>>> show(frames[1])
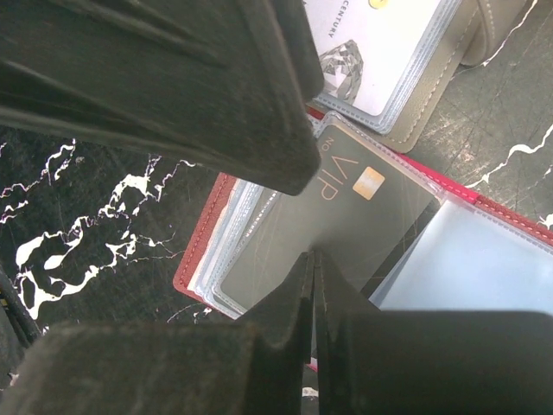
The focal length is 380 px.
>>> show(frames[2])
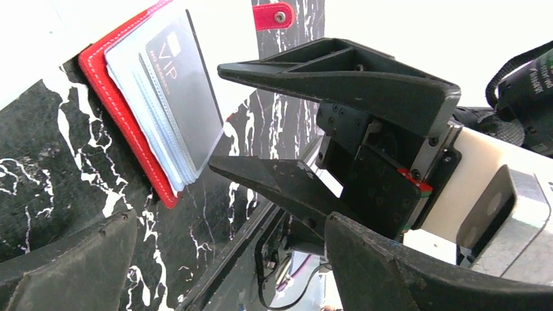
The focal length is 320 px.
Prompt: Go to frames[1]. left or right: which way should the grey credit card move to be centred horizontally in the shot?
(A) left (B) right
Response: (A)

